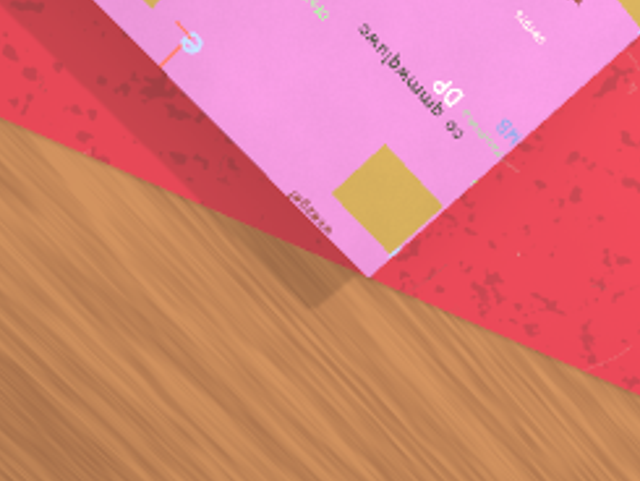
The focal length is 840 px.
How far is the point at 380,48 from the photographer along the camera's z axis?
0.19m

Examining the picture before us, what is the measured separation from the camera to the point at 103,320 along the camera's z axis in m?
0.23

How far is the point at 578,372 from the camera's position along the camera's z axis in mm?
224

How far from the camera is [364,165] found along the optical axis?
0.659ft

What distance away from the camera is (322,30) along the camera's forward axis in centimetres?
19.4

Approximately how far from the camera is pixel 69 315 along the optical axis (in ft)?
0.75
